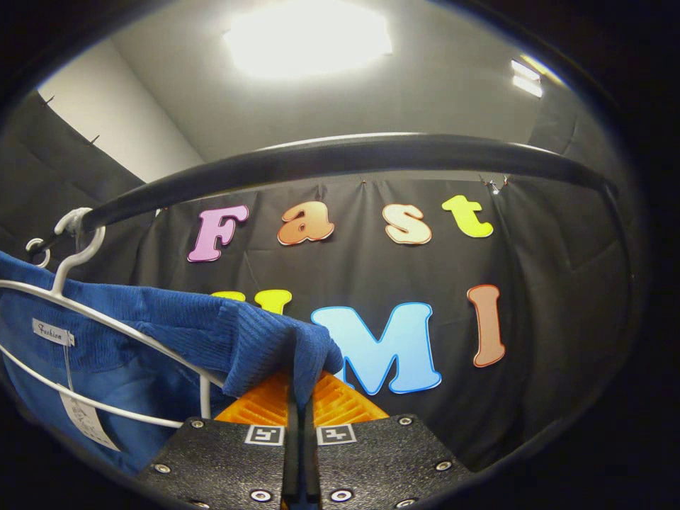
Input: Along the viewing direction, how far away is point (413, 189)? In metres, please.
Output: 0.978
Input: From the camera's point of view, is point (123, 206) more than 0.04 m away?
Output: Yes.
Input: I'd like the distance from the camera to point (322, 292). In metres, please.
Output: 0.671
